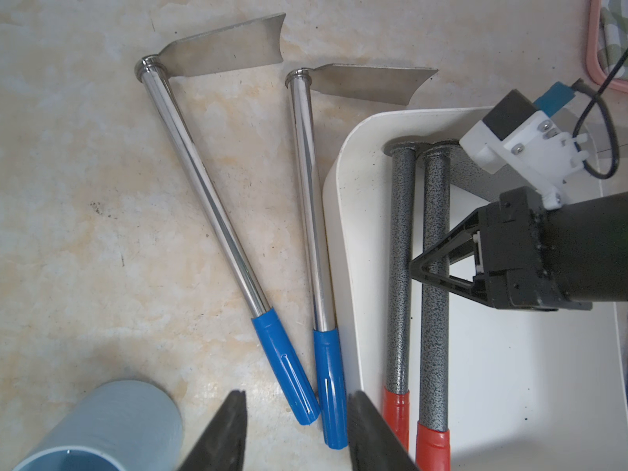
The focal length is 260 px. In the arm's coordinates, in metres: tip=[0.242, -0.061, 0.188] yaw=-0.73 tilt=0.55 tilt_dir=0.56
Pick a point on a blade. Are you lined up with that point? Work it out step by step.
Blade: at (245, 44)
Spot straight below the gripper: (258, 309)
Offset right in the picture ≈ -0.013 m
Offset up in the picture ≈ 0.230 m
Picture right, in the arm's axes = (cos(yaw), sin(yaw)) = (cos(-0.73), sin(-0.73)) = (0.745, -0.667)
Picture up, in the arm's axes = (-sin(yaw), cos(yaw)) = (0.667, 0.745)
Move = offset right × picture right + offset up × picture up = -0.013 × (0.745, -0.667) + 0.230 × (0.667, 0.745) = (0.144, 0.180) m
New position = tip + move = (0.242, -0.061) + (0.144, 0.180) = (0.386, 0.119) m
Distance to move = √(0.144² + 0.180²) = 0.231 m
Lined up (within 0.02 m)? 0.231 ≥ 0.02, so no
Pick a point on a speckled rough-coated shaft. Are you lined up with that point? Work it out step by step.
Speckled rough-coated shaft: at (404, 152)
Spot straight below the gripper: (258, 309)
Offset right in the picture ≈ 0.131 m
Offset up in the picture ≈ 0.134 m
Picture right, in the arm's axes = (cos(yaw), sin(yaw)) = (cos(-0.73), sin(-0.73)) = (0.745, -0.667)
Picture up, in the arm's axes = (-sin(yaw), cos(yaw)) = (0.667, 0.745)
Move = offset right × picture right + offset up × picture up = 0.131 × (0.745, -0.667) + 0.134 × (0.667, 0.745) = (0.187, 0.012) m
New position = tip + move = (0.242, -0.061) + (0.187, 0.012) = (0.429, -0.049) m
Distance to move = √(0.187² + 0.012²) = 0.187 m
Lined up (within 0.02 m)? 0.187 ≥ 0.02, so no
